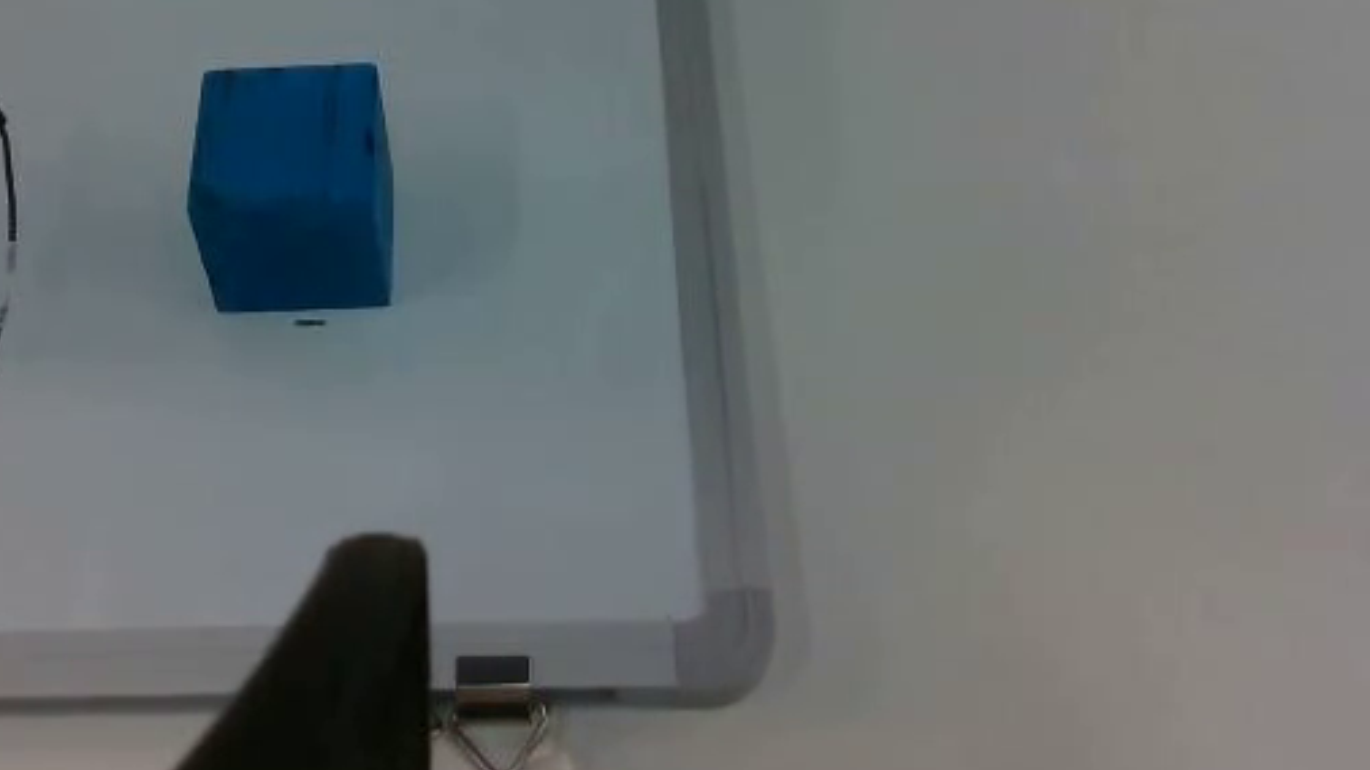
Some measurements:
Suppose you trimmed away the left half of the picture. Would most of the blue cube near (294, 172) remain?
[a] yes
[b] no
[b]
Because of the blue cube near (294, 172), which side of the frame is the safe lane, right or left?
[a] right
[b] left
[a]
